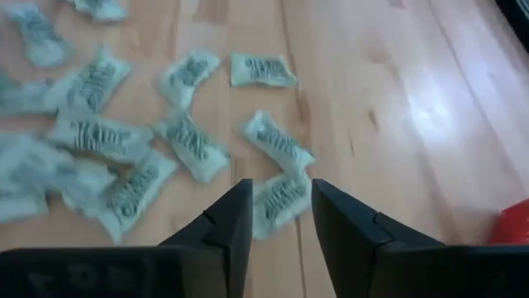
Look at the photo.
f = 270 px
To be in line with the packet @ (263, 69), the fingertips should slide 0.4 inches left.
Along where the gripper points, the separation between its tips and the packet @ (263, 69) is 5.4 inches.
In the wrist camera image, the vertical offset of the packet @ (263, 69) from the gripper's pointing line is 1.5 inches up.
